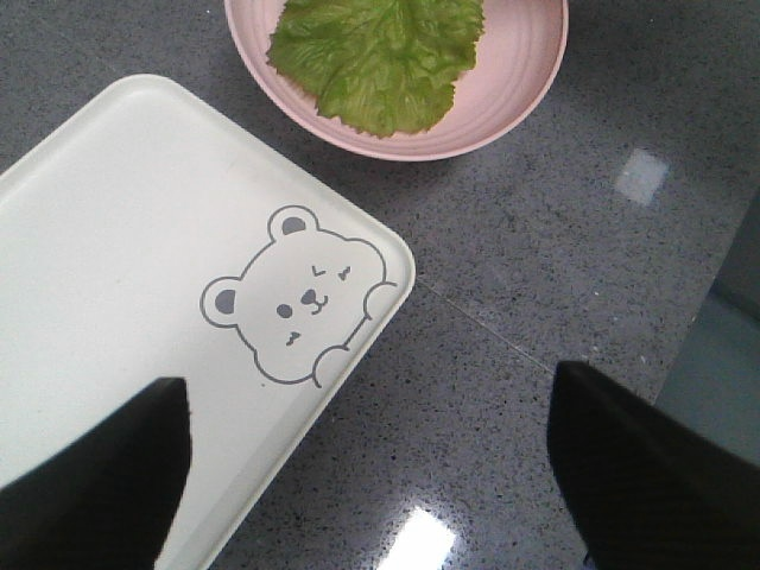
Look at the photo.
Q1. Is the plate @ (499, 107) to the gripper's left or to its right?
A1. right

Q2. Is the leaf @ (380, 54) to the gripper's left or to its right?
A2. right

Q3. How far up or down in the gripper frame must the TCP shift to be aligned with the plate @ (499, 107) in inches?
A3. up 0.8 inches

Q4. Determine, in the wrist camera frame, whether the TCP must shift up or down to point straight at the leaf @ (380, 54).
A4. up

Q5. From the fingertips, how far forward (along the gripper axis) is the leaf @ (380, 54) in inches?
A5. approx. 12.6 inches

